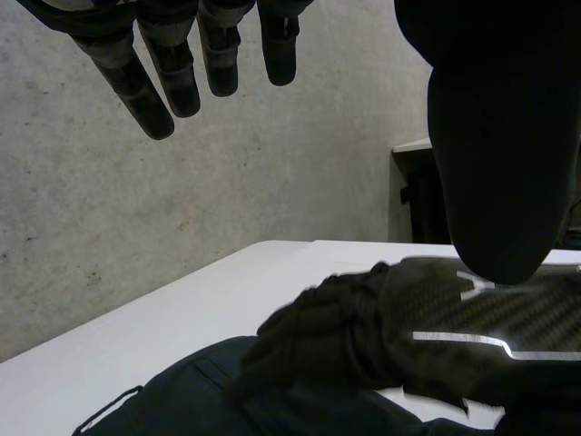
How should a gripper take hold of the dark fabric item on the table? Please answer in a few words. Pinch a fold gently and lift slowly.
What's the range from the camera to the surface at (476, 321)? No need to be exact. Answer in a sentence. That's 140 millimeters.
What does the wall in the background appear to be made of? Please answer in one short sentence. The wall appears to be made of concrete.
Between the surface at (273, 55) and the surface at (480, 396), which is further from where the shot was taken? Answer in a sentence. It would be the surface at (273, 55).
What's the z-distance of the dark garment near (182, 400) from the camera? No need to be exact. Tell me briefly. 326 millimeters from the camera.
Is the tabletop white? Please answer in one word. Yes
